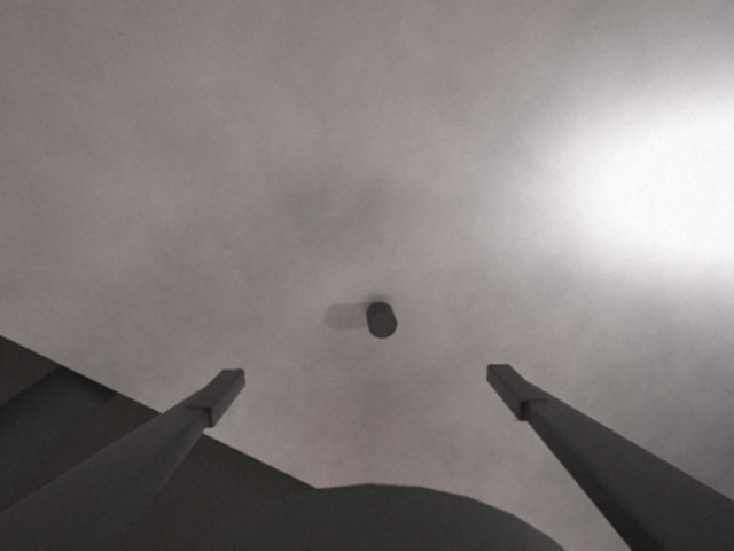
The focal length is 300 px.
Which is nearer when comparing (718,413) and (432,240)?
(432,240)

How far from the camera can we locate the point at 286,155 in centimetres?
22.4

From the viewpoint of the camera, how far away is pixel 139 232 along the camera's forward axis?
233 millimetres

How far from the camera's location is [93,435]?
1.191m

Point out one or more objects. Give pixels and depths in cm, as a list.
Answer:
- cap (381, 319): 24.7 cm

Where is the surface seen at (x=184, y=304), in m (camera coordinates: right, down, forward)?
(-0.154, 0.025, 0.254)

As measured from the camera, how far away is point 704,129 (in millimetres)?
240

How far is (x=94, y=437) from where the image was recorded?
3.918ft

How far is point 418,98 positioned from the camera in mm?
218

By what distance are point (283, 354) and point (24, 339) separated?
213 mm

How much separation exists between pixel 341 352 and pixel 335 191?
0.473 feet

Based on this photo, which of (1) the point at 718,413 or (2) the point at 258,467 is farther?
(2) the point at 258,467

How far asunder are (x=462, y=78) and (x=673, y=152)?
0.610 ft

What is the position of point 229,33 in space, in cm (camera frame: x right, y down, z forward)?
(-9.0, -15.8, 19.8)

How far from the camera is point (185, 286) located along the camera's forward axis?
0.817 ft

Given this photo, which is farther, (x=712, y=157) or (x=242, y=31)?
(x=712, y=157)

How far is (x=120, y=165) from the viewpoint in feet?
0.714

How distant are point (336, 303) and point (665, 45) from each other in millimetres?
313
